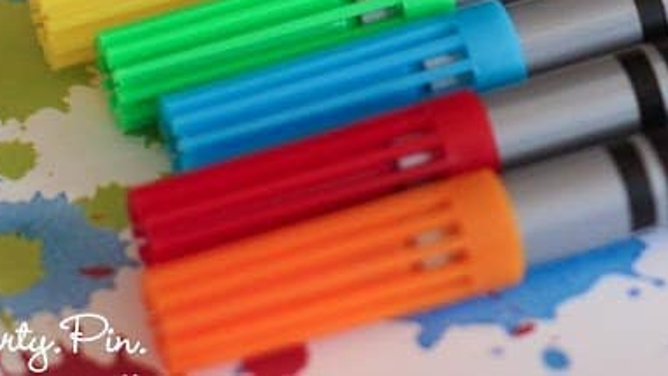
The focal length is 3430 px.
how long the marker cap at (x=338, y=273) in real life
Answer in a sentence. Physically, the marker cap at (x=338, y=273) is about 32 mm in length.
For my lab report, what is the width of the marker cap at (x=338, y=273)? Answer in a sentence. The width of the marker cap at (x=338, y=273) is 10 mm.
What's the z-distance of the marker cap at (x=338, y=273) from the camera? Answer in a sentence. The distance from the camera to the marker cap at (x=338, y=273) comes out to 292 mm.
